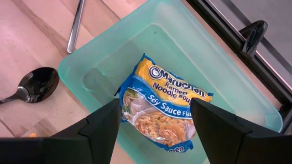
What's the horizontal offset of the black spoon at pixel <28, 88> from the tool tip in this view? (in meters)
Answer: That's 0.167 m left.
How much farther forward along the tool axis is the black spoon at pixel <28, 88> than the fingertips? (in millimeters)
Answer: Approx. 85 mm.
